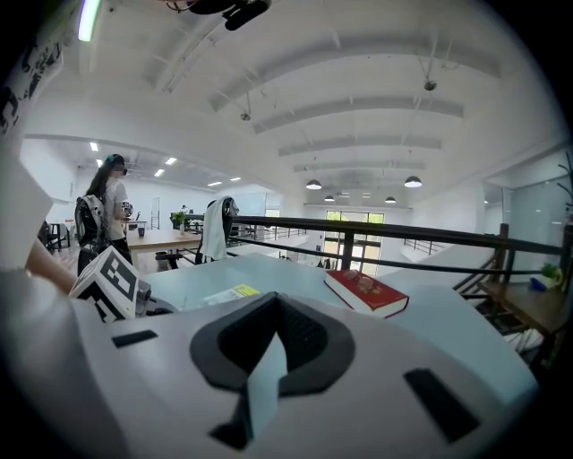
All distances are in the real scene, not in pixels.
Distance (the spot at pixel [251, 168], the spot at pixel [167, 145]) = 231.8cm
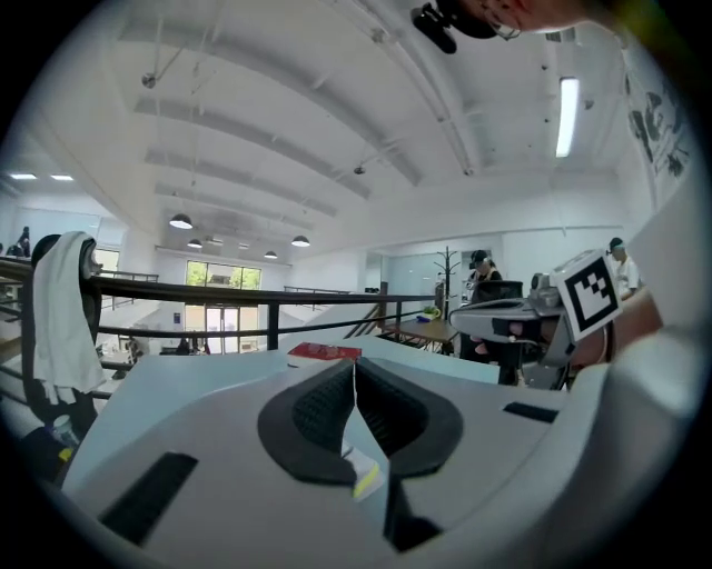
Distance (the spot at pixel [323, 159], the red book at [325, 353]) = 393.7cm
